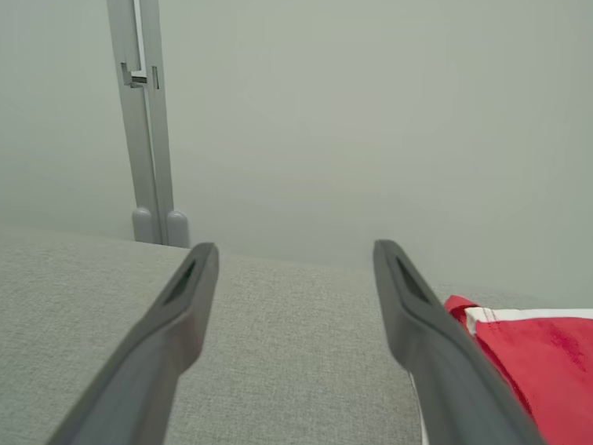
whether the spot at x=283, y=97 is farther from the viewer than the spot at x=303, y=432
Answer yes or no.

Yes

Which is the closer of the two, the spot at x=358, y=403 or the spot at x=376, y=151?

spot at x=358, y=403

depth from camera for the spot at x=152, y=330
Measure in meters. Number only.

0.079

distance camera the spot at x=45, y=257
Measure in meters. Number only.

0.379

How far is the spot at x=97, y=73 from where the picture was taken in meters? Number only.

0.618

